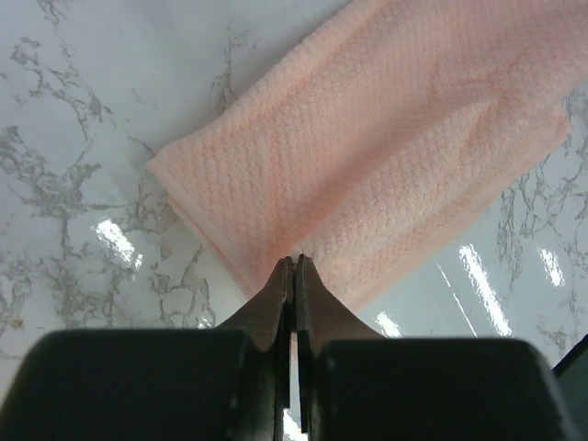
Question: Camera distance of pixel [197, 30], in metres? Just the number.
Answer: 0.172

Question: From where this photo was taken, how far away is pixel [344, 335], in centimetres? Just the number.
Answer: 7.6

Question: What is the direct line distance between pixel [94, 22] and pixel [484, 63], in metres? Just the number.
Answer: 0.188

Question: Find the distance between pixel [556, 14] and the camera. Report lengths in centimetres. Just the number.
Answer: 18.0

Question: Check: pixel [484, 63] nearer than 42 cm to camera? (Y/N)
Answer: Y

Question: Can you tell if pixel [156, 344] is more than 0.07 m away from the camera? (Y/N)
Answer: N

